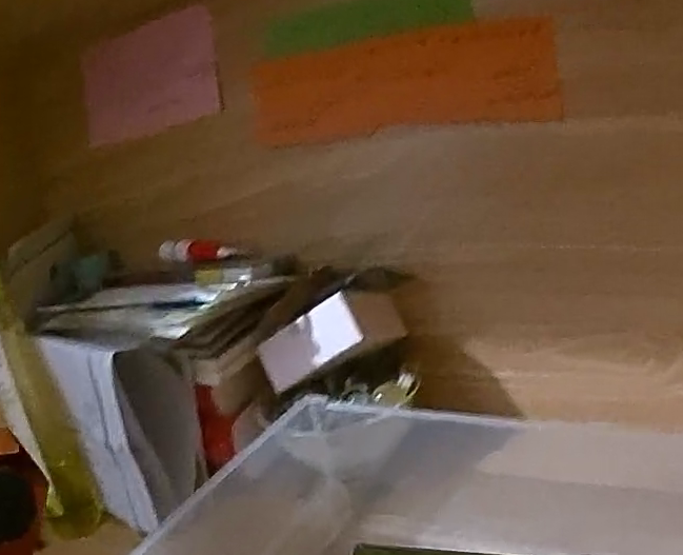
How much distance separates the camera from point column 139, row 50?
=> 49.0 cm, roughly.
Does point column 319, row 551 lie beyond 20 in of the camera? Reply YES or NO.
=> NO.
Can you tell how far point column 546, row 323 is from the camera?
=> 40.3 cm from the camera.
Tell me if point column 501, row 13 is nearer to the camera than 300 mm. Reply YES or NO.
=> NO.
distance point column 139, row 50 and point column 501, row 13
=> Somewhere around 28.5 cm.
